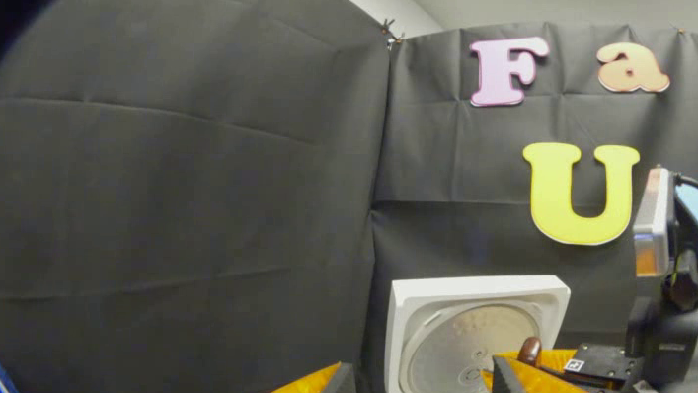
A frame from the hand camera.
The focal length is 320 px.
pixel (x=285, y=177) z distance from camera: 74.6 centimeters
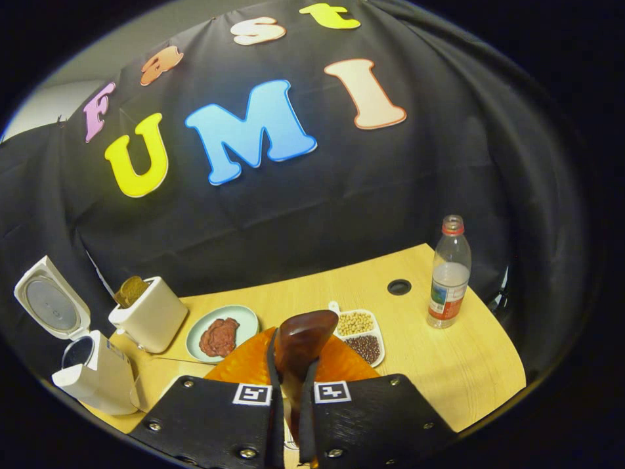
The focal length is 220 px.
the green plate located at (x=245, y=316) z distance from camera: 45.5 centimeters
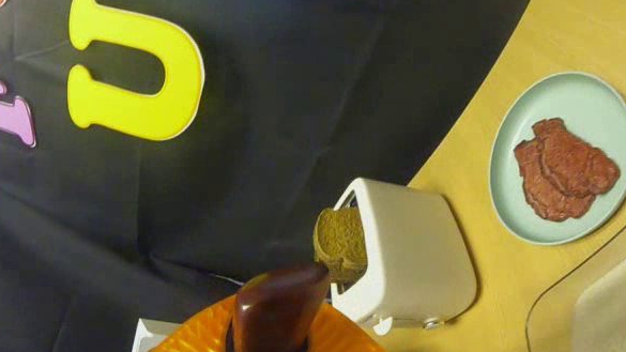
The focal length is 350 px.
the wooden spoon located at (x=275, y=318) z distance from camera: 8.8 centimeters
